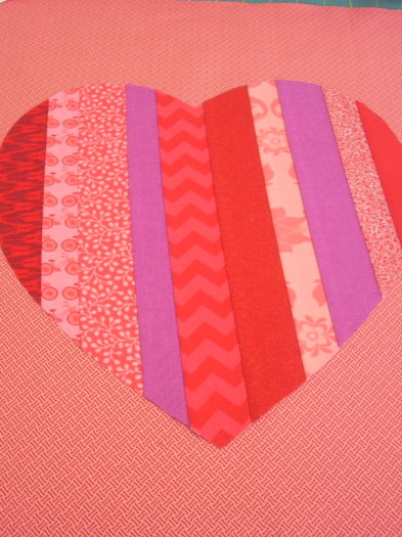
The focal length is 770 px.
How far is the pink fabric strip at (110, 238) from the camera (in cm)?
56.5
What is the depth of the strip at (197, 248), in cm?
55.0
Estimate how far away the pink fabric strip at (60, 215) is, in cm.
57.6
